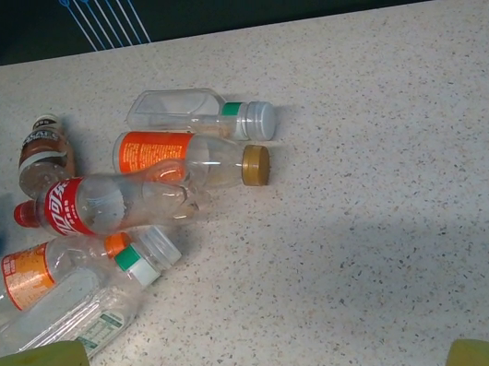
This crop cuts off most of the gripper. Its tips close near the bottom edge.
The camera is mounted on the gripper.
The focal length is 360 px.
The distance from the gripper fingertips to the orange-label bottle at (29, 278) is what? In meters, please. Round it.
Approximately 0.32 m.
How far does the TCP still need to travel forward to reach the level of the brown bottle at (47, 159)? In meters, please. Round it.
Approximately 0.32 m.
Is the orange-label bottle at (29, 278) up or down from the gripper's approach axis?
Down.
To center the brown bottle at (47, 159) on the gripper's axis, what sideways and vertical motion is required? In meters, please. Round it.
Left by 0.24 m; down by 0.04 m.
